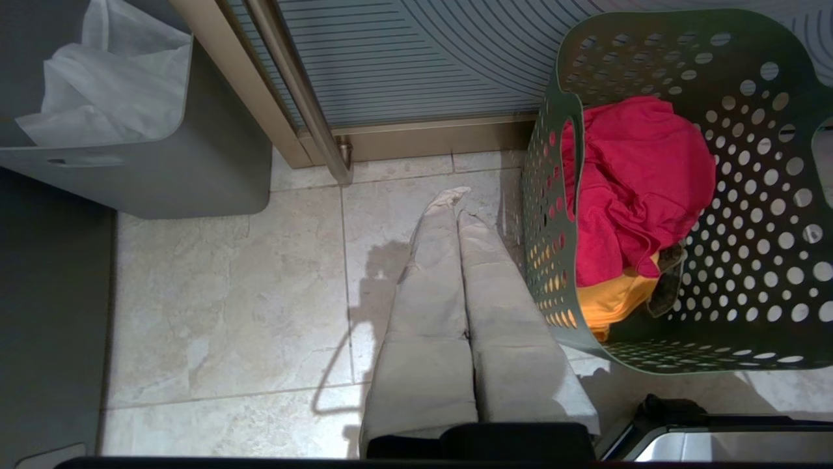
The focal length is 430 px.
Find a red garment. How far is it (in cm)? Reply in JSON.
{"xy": [649, 161], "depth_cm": 55.5}
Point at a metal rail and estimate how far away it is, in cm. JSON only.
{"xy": [273, 38], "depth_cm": 35.1}
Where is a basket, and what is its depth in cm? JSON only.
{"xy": [718, 60], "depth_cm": 51.9}
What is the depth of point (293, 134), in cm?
58.3
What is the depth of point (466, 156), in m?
0.778
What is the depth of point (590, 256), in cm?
58.0
